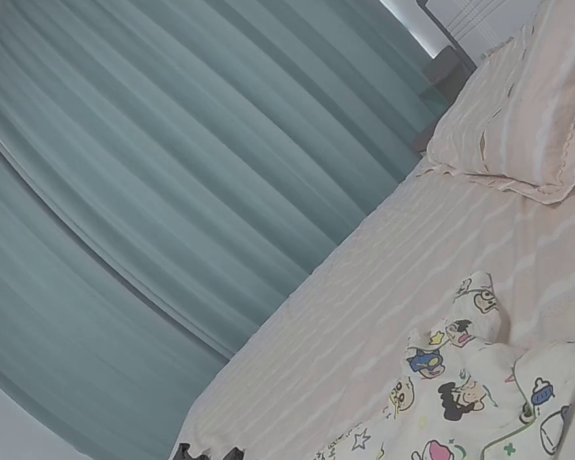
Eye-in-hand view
Please determine whether pixel (518, 206) is closer to the camera than pixel (359, 144).
Yes
How far is pixel (243, 288) located from pixel (101, 305)?
0.85 meters
Say how far pixel (518, 206) is from pixel (177, 185).
1.51 meters
